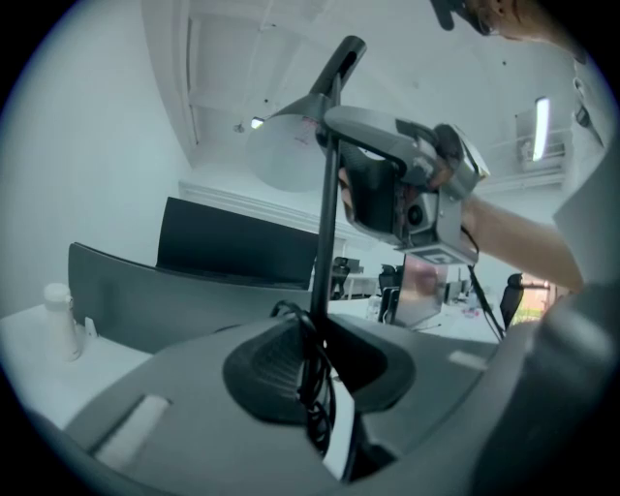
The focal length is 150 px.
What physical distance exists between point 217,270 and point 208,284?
0.621 feet

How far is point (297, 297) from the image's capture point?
420 mm

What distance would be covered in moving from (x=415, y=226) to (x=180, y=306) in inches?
18.99

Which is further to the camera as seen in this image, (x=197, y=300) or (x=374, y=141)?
(x=197, y=300)

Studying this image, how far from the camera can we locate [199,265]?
44.2 centimetres

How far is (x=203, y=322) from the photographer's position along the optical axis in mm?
304

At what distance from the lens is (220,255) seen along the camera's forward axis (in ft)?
1.570

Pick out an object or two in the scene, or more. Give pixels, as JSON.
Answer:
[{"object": "shade", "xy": [291, 145]}]

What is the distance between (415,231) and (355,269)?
4.509 metres

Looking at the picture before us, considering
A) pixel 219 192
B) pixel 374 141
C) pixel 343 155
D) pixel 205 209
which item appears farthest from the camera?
pixel 219 192

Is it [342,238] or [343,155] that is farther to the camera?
[342,238]

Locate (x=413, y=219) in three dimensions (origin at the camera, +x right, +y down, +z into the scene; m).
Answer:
(0.093, -0.024, 0.116)

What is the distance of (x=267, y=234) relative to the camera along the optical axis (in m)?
0.559

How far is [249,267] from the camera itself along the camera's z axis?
0.539 meters

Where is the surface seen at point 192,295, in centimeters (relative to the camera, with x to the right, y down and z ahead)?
(-29.4, 12.4, 29.4)

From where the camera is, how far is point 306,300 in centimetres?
42.8

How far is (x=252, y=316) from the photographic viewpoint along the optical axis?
361mm

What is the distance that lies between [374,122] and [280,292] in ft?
1.337
